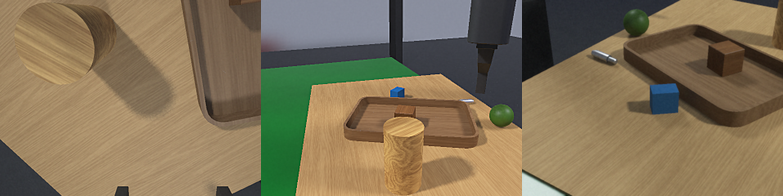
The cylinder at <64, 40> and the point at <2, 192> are 139 centimeters apart.
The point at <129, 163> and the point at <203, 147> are 9 centimeters apart.
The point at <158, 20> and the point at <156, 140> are 13 centimeters apart.
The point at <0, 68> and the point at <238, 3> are 24 centimeters apart.
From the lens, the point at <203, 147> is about 26 centimeters away.
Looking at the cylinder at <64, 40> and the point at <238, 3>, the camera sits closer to the cylinder at <64, 40>.
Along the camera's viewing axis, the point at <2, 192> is 126 centimeters out.
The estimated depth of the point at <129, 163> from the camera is 28 centimeters.
